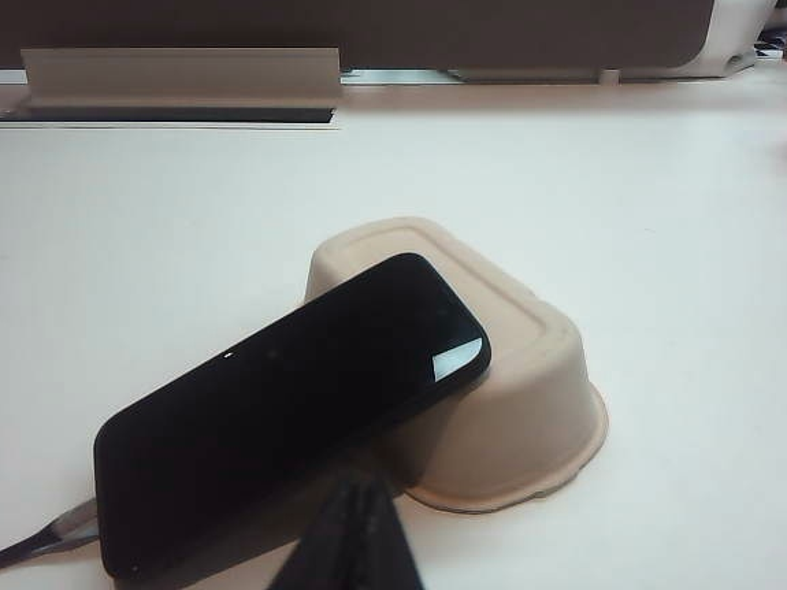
Please tell me how long the phone is. [centimeters]
Answer:
16.2 cm.
